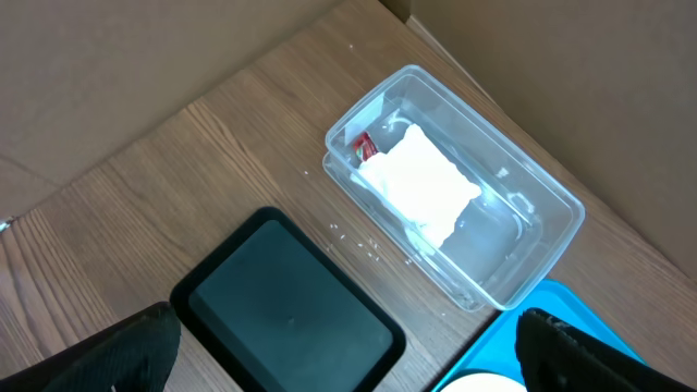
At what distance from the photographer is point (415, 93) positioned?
0.539 metres

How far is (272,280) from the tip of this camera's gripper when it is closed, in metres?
0.424

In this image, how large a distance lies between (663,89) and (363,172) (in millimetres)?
372

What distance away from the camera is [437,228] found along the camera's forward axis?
52.0cm

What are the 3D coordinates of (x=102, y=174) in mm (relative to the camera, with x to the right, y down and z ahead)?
(-375, -35, 531)

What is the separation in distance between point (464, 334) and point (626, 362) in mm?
473

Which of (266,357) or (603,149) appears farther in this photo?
(603,149)

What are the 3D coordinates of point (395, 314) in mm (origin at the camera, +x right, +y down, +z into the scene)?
(64, 164, 498)

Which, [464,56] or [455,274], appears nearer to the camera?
[455,274]

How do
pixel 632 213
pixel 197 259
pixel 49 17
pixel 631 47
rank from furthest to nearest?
pixel 632 213
pixel 197 259
pixel 631 47
pixel 49 17

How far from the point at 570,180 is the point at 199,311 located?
609 millimetres

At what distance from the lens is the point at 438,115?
550mm

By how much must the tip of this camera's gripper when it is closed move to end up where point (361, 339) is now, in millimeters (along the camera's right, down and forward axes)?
(16, 159, 385)

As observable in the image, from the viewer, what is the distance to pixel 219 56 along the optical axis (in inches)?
21.74

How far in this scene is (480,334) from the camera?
0.497 metres

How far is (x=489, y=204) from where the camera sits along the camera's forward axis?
0.551 m

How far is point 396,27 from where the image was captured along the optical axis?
659 millimetres

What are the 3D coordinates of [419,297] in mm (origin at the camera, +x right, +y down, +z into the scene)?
(100, 144, 507)

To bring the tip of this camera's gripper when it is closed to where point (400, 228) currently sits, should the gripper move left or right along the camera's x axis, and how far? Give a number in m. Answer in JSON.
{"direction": "right", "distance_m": 0.072}

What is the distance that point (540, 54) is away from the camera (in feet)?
1.654

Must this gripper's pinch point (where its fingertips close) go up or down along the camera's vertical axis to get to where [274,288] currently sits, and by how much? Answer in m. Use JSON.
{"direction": "down", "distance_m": 0.093}

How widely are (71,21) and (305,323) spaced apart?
0.443 metres

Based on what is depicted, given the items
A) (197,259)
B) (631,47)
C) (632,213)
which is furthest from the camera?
(632,213)

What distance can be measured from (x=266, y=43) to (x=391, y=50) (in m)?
0.222

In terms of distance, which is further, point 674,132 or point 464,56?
point 464,56

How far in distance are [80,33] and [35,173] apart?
0.214 m

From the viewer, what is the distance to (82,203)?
0.516 meters
